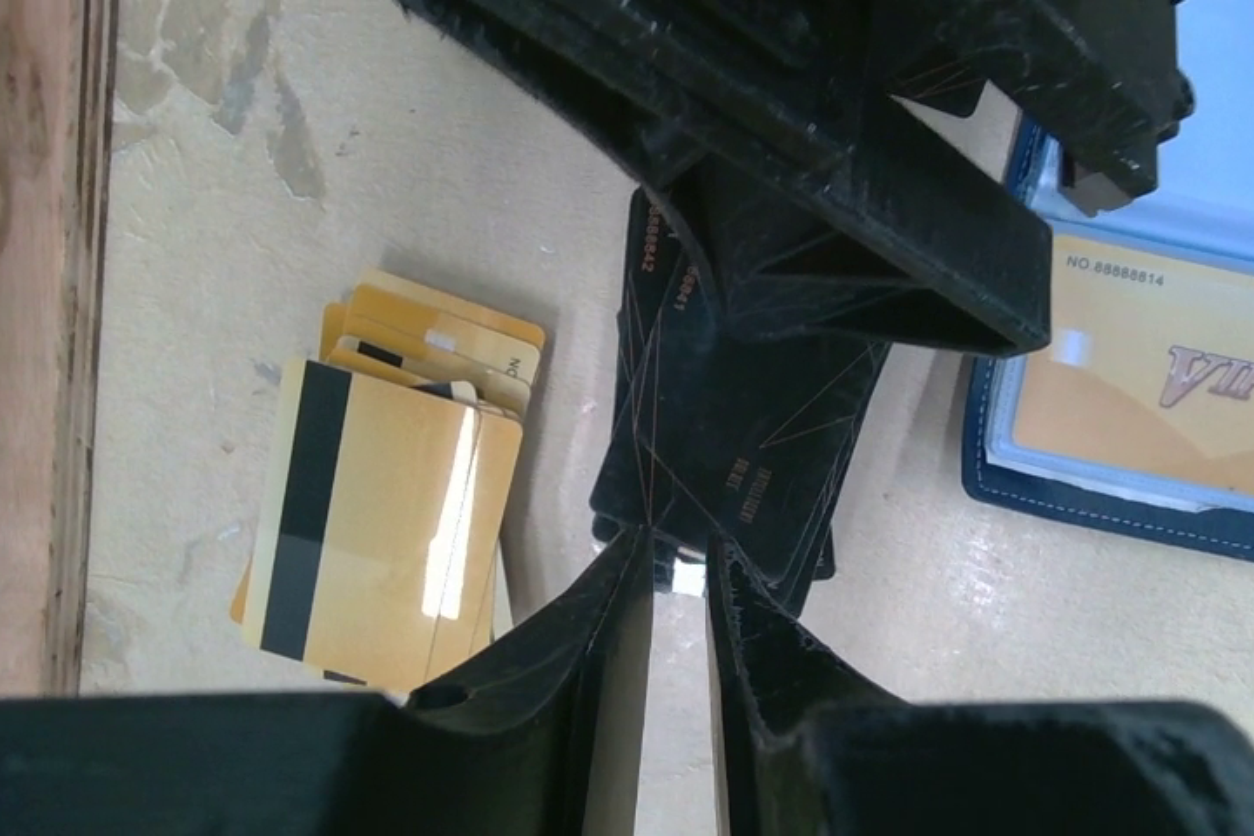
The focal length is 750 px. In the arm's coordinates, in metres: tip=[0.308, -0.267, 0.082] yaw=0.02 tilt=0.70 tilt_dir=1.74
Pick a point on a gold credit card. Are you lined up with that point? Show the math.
Gold credit card: pixel (1200, 375)
Spot straight below the gripper: (704, 496)
Error right in the picture ~ 0.123 m
Error up in the picture ~ 0.032 m
Picture right, in the arm's axes = (cos(yaw), sin(yaw)) = (cos(0.02), sin(0.02)) = (1.000, 0.020)
Picture up, in the arm's axes = (-sin(yaw), cos(yaw)) = (-0.020, 1.000)
Move = error right * picture right + error up * picture up = 0.123 * (1.000, 0.020) + 0.032 * (-0.020, 1.000) = (0.122, 0.034) m
New position = tip + move = (0.308, -0.267) + (0.122, 0.034) = (0.430, -0.233) m
Distance to move = sqrt(0.122**2 + 0.034**2) = 0.127 m
Lined up (within 0.02 m)? 0.127 >= 0.02, so no
